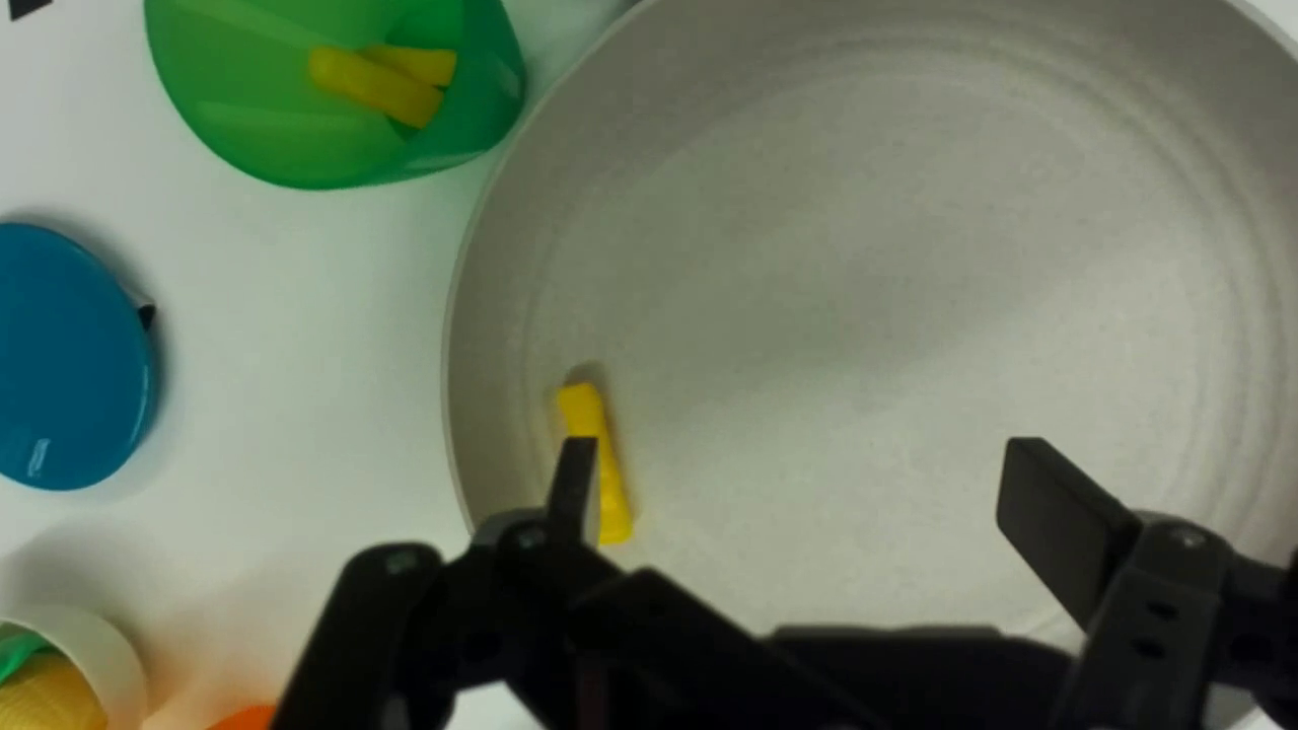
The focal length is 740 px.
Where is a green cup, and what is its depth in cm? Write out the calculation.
Pixel: (308, 140)
Edge pixels: (168, 94), (523, 94)
Apparent size = 523 - 168 = 355 px
Actual size: about 9.0 cm
Distance = focal length * actual size / apparent size = 740 * 9.0 / 355 = 18.8 cm
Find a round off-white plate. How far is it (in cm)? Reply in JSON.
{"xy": [889, 229], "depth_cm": 22.2}
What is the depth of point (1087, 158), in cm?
20.8
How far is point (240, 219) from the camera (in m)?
0.258
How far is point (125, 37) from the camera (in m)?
0.254
